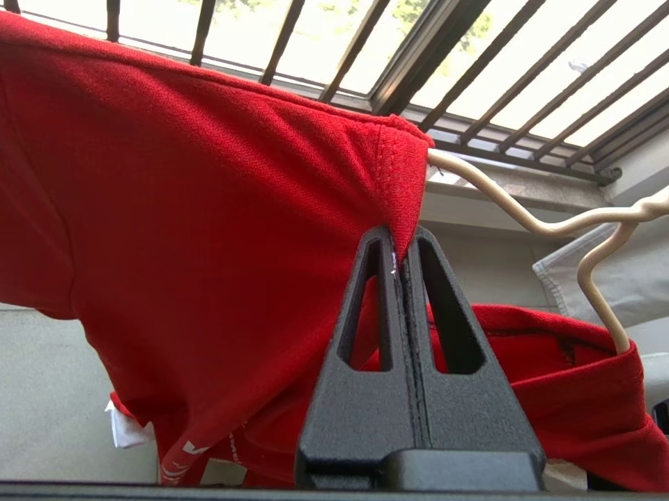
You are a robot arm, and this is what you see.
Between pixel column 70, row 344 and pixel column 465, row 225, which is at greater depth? It's pixel column 465, row 225.
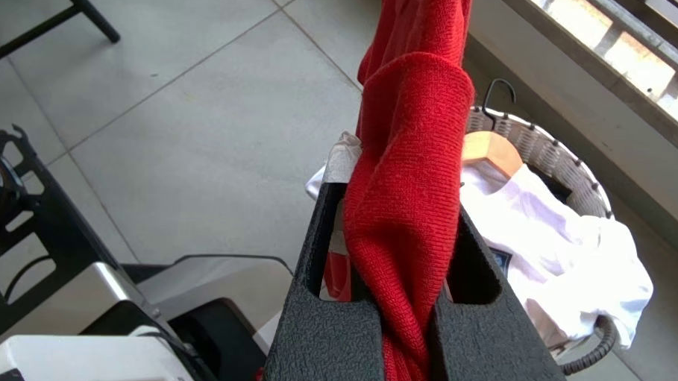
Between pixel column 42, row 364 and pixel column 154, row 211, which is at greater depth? It's pixel column 154, row 211.
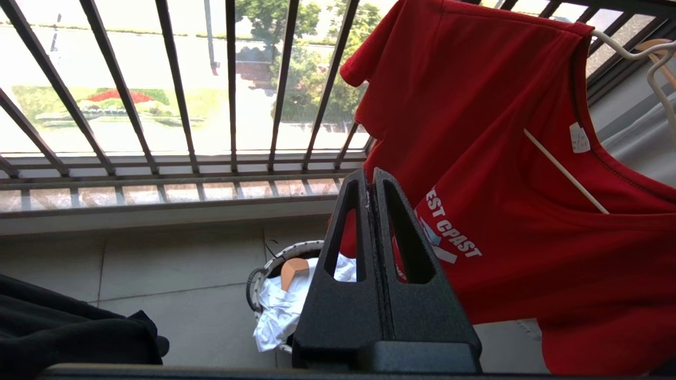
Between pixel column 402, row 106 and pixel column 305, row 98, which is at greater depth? It's pixel column 305, row 98.
